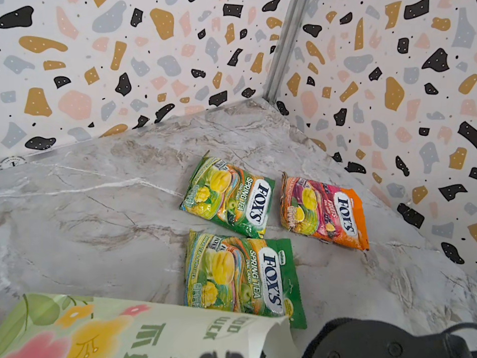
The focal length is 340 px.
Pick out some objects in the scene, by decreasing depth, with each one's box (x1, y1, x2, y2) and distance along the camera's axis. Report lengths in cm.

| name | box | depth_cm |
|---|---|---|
| orange candy packet | [281, 173, 369, 250] | 58.5 |
| green candy packet | [181, 154, 275, 239] | 56.0 |
| green candy packet | [186, 231, 307, 329] | 47.4 |

